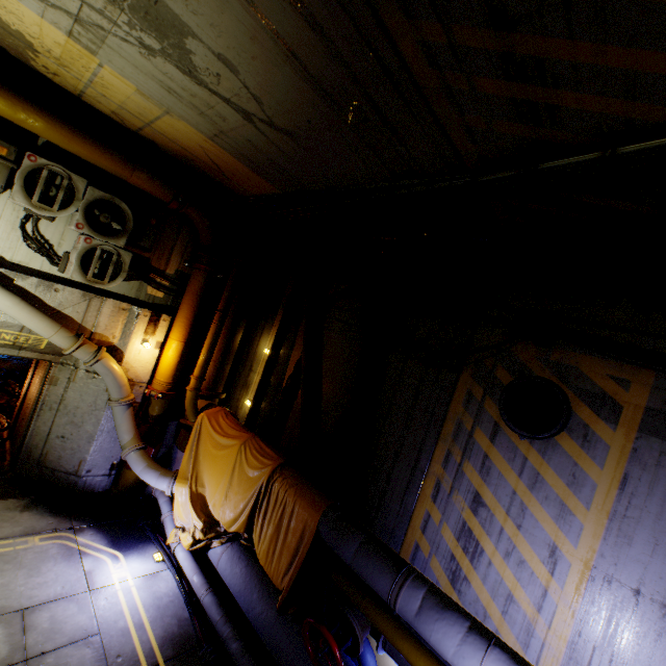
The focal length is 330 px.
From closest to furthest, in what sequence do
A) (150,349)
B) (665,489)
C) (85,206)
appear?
(665,489) < (85,206) < (150,349)

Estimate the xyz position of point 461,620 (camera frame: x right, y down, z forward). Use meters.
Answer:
(1.34, 3.01, 3.48)

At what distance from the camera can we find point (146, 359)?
7207 millimetres

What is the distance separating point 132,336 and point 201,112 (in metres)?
4.50

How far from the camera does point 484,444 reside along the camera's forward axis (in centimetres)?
473

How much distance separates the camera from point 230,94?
4.08 m

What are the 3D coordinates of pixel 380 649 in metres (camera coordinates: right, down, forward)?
(0.61, 4.09, 4.30)

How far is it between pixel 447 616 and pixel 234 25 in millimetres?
6216

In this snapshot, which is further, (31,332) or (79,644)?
(31,332)

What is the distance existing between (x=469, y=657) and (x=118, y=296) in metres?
7.93

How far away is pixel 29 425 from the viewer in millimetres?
6695

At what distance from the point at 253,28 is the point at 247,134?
6.39ft

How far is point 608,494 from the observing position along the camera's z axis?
3787mm

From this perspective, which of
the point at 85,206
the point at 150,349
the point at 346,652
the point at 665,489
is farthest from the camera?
the point at 150,349

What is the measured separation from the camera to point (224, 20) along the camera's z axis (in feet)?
9.98

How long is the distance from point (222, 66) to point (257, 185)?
10.1 ft

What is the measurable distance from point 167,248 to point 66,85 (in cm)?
298

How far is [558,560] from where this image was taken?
393cm

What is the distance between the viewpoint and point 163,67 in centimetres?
401

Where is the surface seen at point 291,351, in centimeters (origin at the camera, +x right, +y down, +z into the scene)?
(-97, 43, 785)

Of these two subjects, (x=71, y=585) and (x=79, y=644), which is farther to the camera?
(x=71, y=585)

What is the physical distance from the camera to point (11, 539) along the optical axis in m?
5.35

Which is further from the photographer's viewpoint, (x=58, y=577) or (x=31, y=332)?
(x=31, y=332)
